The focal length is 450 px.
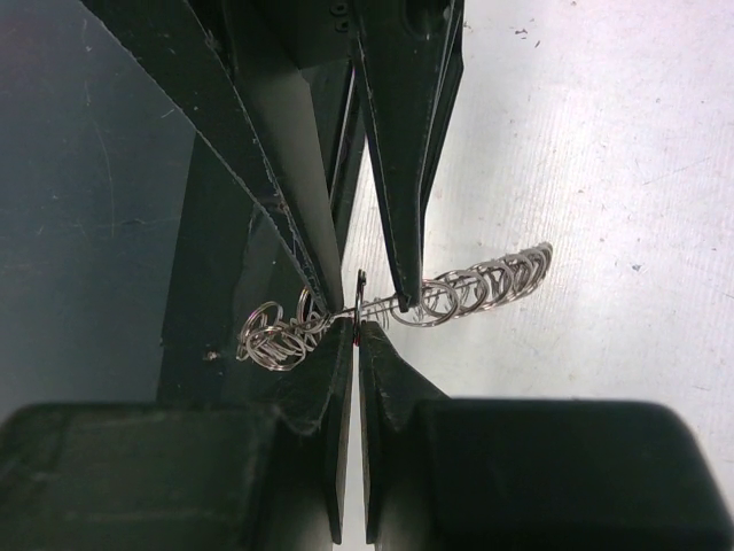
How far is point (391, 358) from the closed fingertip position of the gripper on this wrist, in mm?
45

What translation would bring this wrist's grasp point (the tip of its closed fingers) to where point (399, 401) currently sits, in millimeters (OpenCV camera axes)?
(9, 4, -69)

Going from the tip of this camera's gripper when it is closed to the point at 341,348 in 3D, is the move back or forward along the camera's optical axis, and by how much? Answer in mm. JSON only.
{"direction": "back", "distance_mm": 34}

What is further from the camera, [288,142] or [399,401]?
[288,142]

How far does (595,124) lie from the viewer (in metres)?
0.336

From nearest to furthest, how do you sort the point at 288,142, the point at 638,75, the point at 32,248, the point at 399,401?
1. the point at 399,401
2. the point at 288,142
3. the point at 638,75
4. the point at 32,248

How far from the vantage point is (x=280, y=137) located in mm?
105

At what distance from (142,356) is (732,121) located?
0.514 meters

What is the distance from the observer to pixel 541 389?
343 mm

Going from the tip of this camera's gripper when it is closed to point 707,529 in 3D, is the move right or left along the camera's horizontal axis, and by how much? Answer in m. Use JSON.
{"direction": "right", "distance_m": 0.025}

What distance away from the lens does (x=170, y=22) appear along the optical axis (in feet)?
0.265

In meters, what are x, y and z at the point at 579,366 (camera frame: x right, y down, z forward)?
(0.161, 0.070, 0.337)

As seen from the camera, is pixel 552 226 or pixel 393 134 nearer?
pixel 393 134

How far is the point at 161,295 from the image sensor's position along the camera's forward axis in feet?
1.366

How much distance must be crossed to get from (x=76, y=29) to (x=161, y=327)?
12.16 inches

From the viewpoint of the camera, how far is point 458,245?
358mm

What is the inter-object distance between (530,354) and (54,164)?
1.572ft

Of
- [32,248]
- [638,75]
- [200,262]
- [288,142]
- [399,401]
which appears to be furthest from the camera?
[32,248]

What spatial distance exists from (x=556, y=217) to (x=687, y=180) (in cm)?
9.2

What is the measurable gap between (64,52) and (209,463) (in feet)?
1.824

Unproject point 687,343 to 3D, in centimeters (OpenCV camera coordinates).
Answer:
(23.2, 5.0, 32.1)

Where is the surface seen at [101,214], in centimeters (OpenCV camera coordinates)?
(-25.4, -5.8, 43.2)

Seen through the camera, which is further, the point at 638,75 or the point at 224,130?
the point at 638,75

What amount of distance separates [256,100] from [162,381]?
38.5cm

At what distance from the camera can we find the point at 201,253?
407mm

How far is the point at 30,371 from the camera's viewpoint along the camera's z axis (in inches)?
17.82

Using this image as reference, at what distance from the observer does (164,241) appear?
0.416 m
